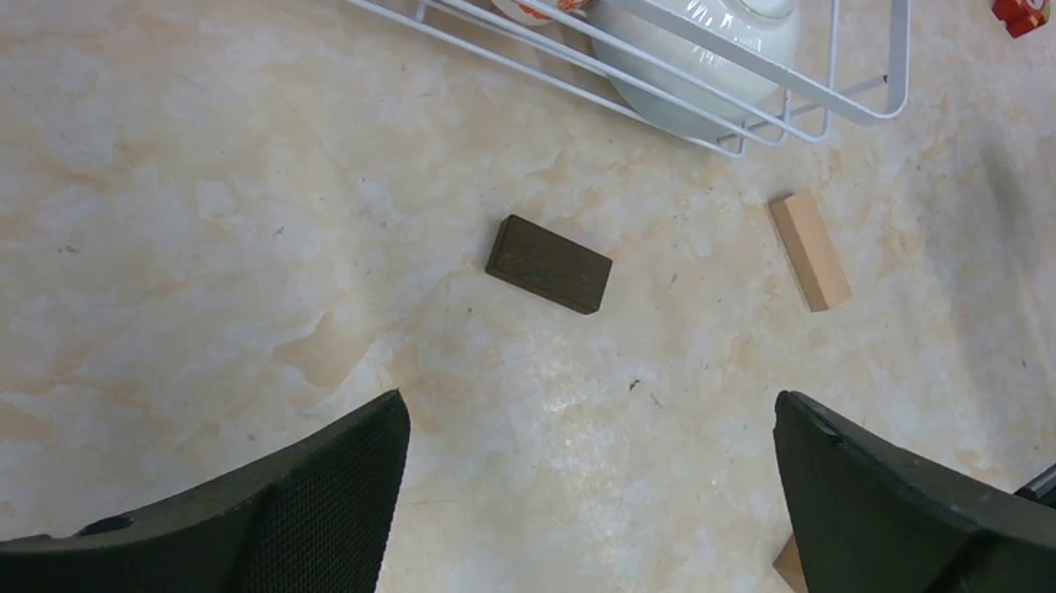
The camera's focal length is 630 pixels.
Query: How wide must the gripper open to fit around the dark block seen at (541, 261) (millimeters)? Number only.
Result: 31
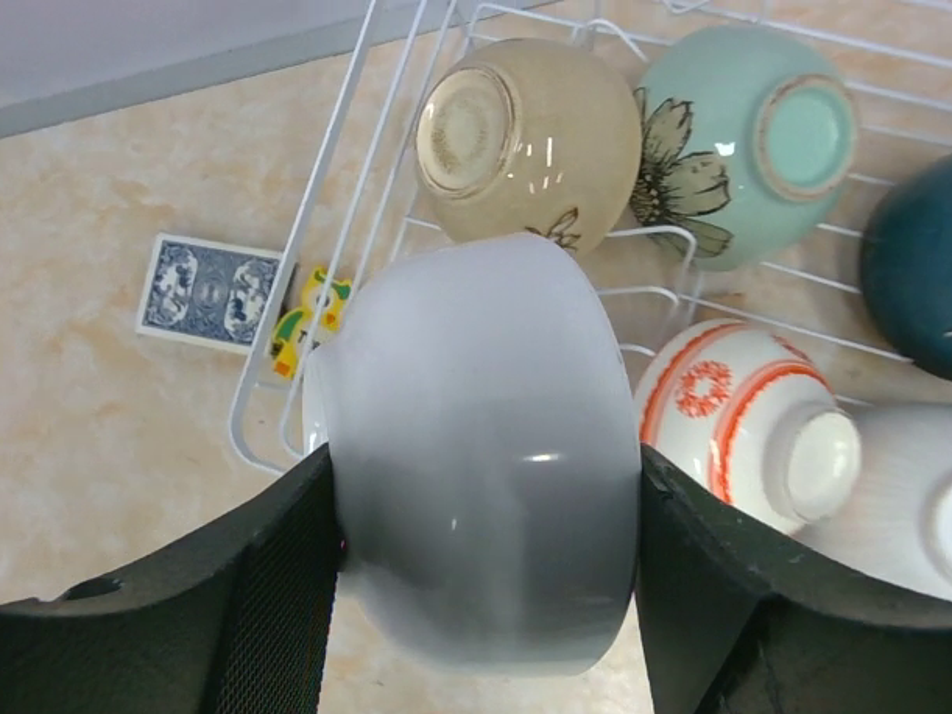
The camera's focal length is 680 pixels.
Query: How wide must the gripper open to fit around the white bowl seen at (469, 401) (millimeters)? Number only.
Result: 58
